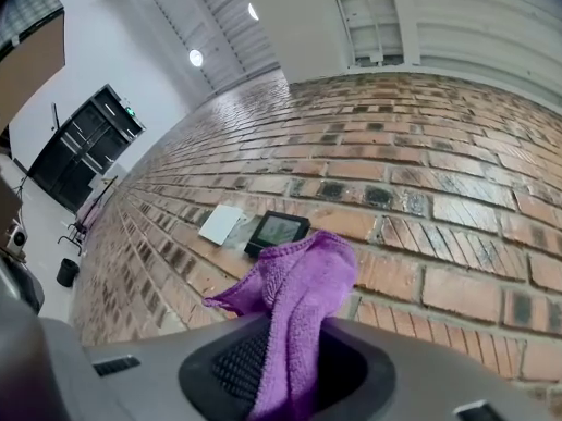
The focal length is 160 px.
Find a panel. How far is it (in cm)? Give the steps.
Pixel: (275, 233)
Opposite edges: (250, 239), (302, 217)
Apparent size = √((302 - 250)² + (239 - 217)²) = 56 px
True size ≈ 9.6 cm
Distance = focal length · true size / apparent size = 160 · 9.6 / 56 = 27.4 cm
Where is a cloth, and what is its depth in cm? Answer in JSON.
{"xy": [295, 305], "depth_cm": 8.9}
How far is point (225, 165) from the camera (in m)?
0.51
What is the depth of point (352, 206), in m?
0.25
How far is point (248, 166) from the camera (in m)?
0.44
